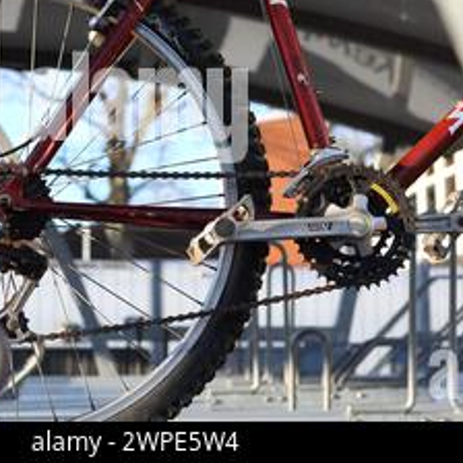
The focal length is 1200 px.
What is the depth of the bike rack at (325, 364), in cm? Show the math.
Edge pixels: (323, 330), (323, 410)
True span ≈ 33.3 cm
Span in pixels = 410 - 330 = 80 px
Distance = focal length · true span / span in pixels = 1200 · 33.3 / 80 = 499.5 cm
